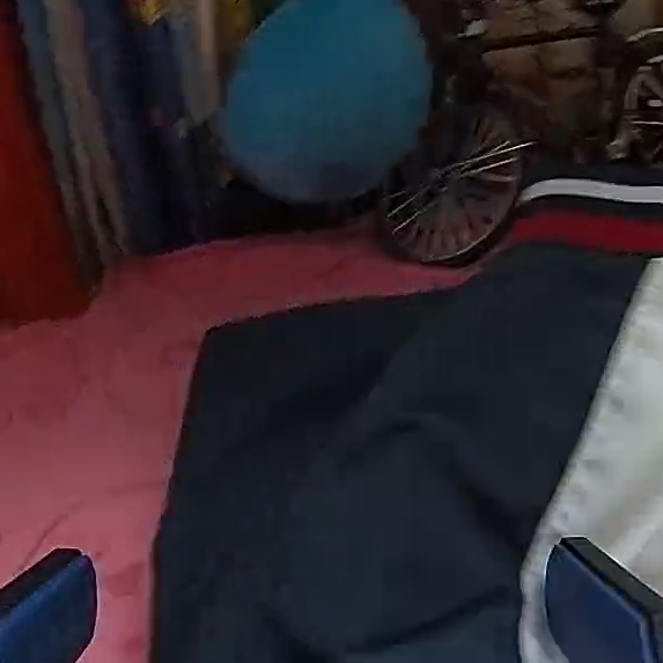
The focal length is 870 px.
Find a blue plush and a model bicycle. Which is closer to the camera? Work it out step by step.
Blue plush: pixel (330, 86), depth ~ 26.4 cm
Model bicycle: pixel (652, 101), depth ~ 30.4 cm
Depths: 26.4 < 30.4
Closer to the camera: blue plush
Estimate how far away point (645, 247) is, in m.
0.207
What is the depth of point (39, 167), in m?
0.294
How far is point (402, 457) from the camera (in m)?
0.162
